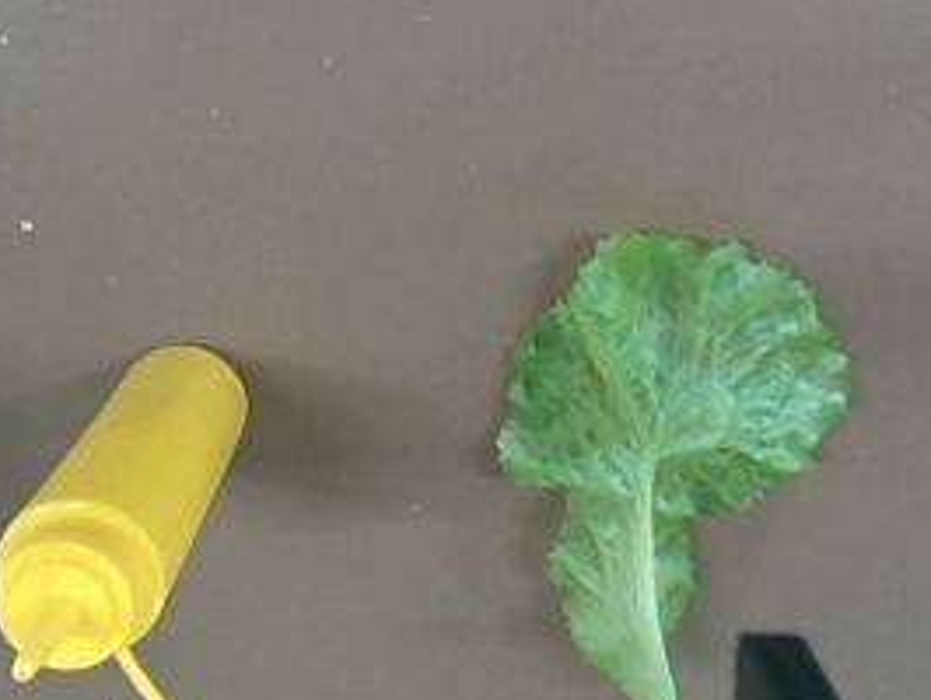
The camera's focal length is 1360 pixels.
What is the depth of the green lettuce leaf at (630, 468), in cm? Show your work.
Actual size ≈ 14.0 cm
Edge pixels: (561, 592), (751, 253)
Size in the image = sqrt((751 - 561)^2 + (592 - 253)^2) = 389 px
Distance = focal length * actual size / size in the image = 1360 * 14.0 / 389 = 48.9 cm
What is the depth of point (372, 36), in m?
0.47
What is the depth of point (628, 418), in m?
0.47
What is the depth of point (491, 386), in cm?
49.6
